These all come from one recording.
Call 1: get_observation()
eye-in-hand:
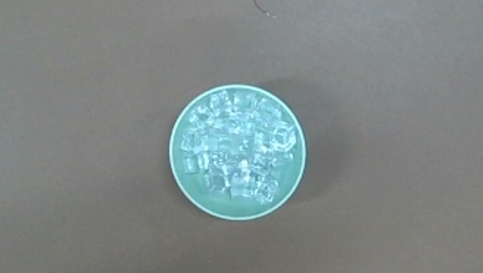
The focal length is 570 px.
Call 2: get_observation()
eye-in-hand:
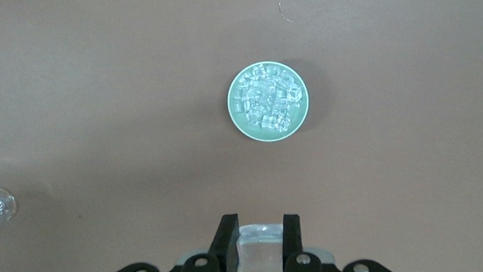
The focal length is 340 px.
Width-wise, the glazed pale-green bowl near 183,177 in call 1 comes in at 136mm.
